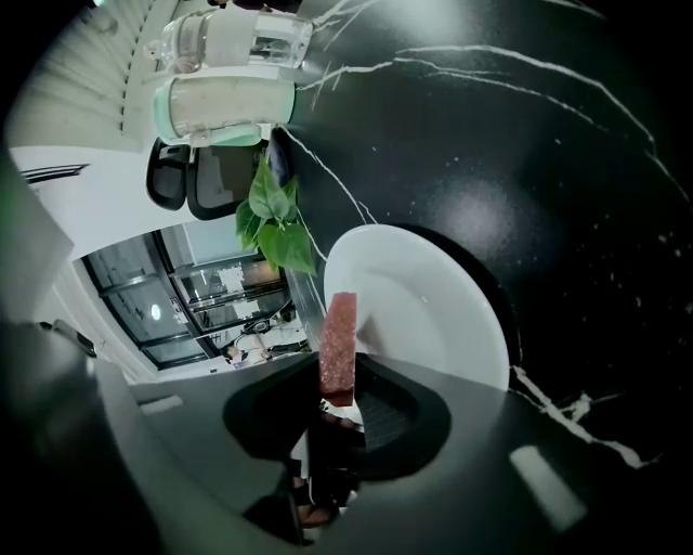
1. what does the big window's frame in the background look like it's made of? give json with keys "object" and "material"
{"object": "window frame", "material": "metal"}
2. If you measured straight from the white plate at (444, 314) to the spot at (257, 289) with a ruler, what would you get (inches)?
Approx. 154 inches
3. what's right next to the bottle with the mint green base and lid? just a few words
another clear bottle
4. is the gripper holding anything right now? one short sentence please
yes, it's holding a reddish-pink rectangular piece of something.
